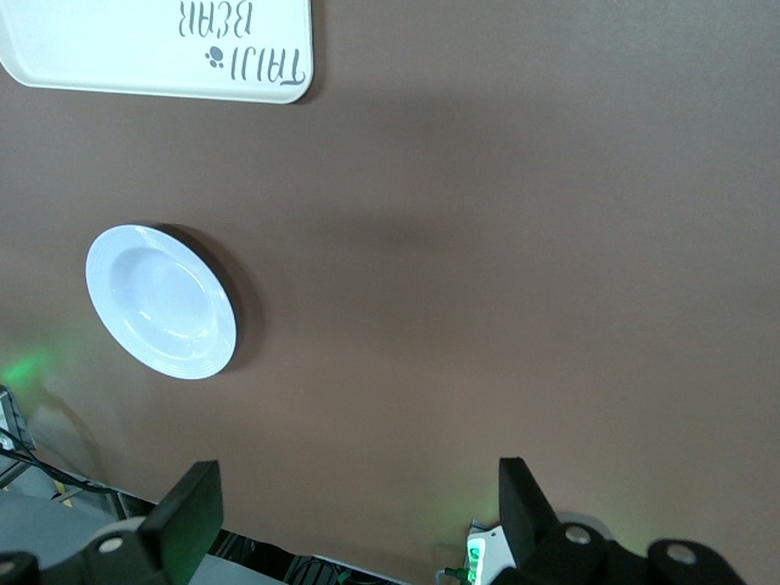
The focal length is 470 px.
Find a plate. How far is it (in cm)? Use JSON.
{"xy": [161, 301], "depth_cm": 63.0}
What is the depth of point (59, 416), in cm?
86.4
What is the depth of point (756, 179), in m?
0.372
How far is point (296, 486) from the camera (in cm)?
74.1
